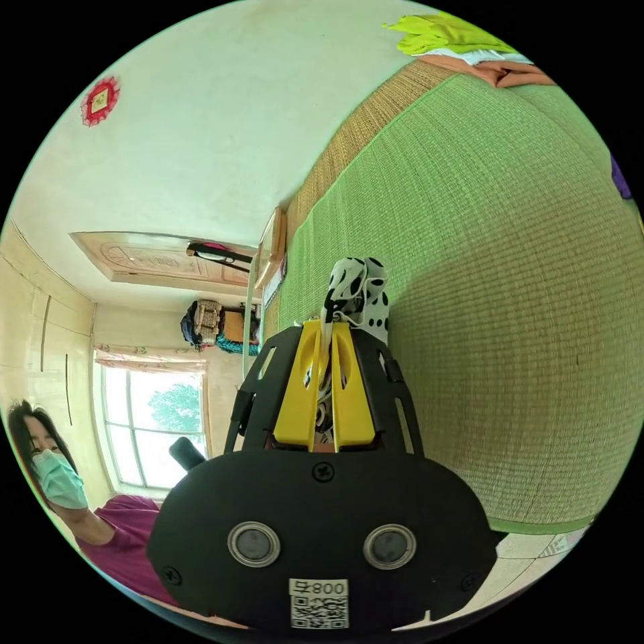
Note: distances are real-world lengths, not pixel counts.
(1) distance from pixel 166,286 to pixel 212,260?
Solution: 106.7 cm
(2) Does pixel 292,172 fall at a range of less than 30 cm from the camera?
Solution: nope
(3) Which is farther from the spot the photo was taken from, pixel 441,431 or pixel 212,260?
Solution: pixel 212,260
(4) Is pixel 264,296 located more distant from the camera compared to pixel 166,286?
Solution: nope
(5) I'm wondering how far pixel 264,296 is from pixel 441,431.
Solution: 102.1 cm
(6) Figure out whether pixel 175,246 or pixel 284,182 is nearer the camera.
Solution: pixel 284,182
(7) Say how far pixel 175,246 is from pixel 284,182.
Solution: 104.1 cm
